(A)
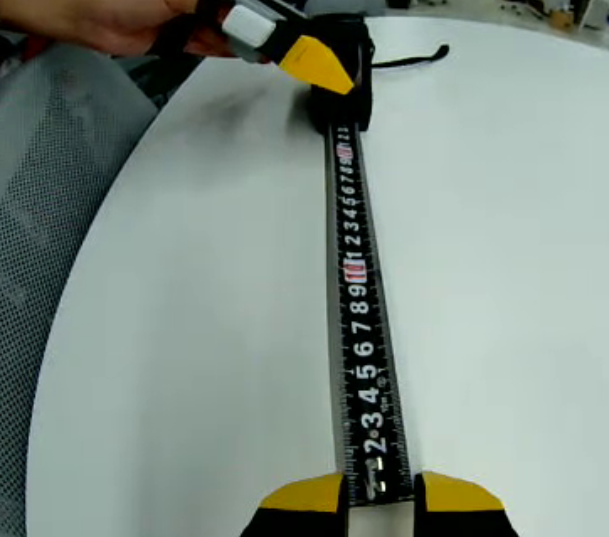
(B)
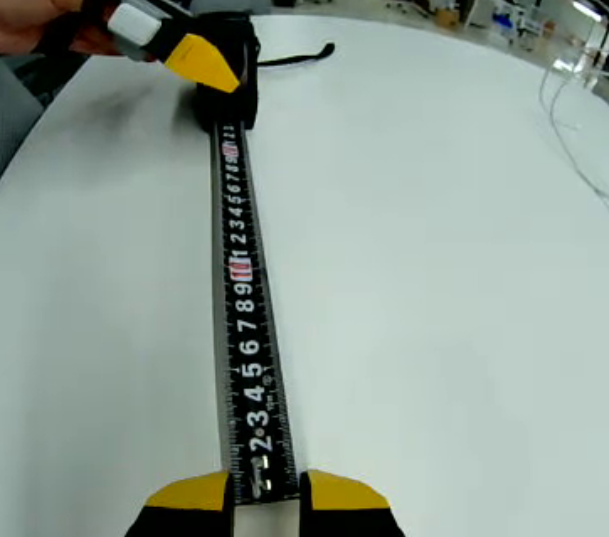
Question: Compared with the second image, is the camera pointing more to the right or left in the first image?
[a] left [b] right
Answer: a

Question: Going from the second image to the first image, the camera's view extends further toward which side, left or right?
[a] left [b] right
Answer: a

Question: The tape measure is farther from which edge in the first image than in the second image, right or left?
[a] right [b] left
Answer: b

